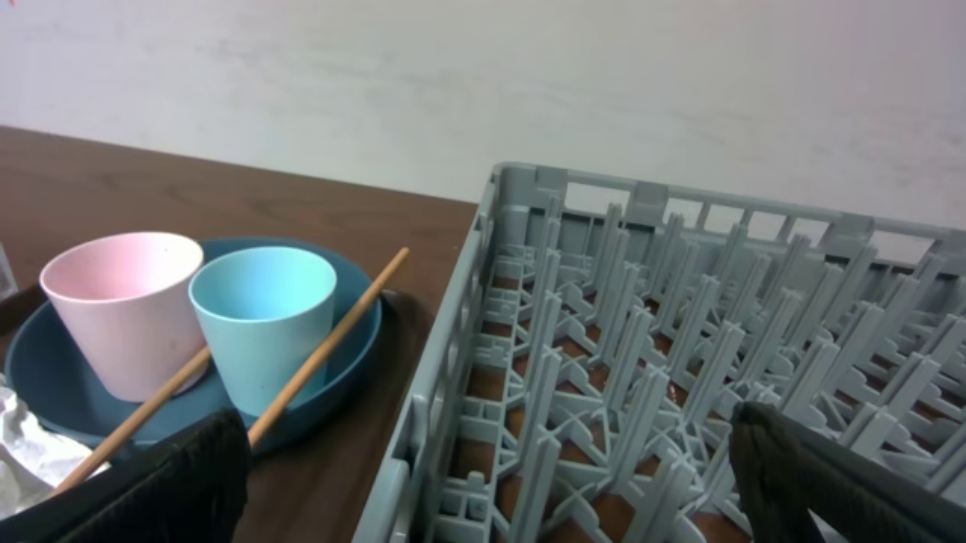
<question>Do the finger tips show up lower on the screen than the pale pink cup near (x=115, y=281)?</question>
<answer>yes</answer>
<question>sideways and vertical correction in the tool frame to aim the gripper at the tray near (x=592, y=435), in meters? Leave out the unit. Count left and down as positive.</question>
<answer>-0.070, 0.149</answer>
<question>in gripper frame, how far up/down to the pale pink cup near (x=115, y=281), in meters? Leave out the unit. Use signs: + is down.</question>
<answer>0.055</answer>
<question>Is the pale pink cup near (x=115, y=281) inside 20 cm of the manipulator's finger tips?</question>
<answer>no</answer>
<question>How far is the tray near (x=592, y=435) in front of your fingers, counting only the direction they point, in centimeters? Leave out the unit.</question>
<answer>16.2</answer>
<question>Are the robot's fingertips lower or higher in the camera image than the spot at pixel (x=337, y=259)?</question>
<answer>lower</answer>
